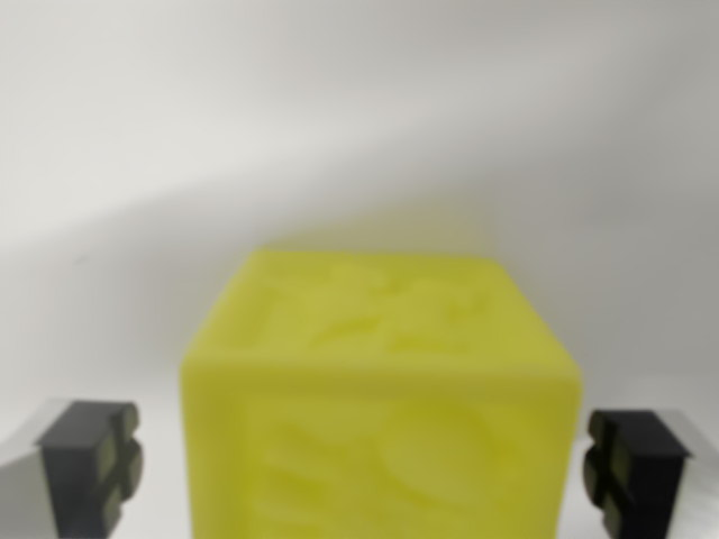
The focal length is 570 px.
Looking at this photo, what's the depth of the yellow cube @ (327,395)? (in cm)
7.9 cm.

